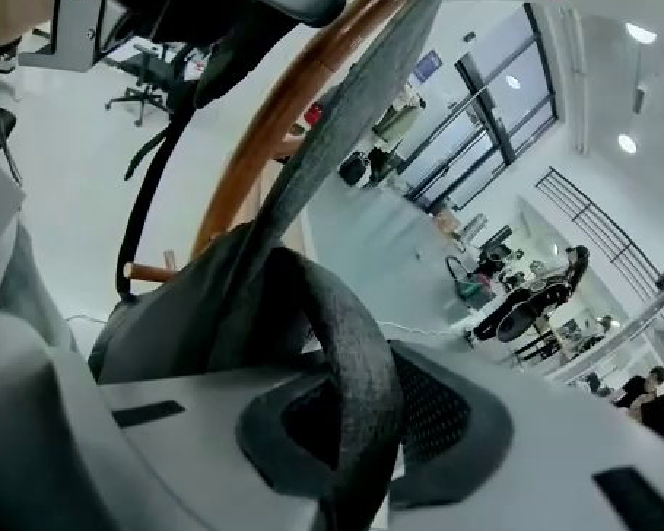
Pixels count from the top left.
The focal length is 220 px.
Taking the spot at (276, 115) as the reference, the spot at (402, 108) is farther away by 2.27 metres.
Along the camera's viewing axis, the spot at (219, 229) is 0.24 metres out.
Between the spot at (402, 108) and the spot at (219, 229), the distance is 3.20 metres.
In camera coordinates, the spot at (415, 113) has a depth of 2.39 metres.
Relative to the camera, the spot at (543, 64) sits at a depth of 1.86 metres.
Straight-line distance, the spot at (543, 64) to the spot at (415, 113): 3.35 metres.
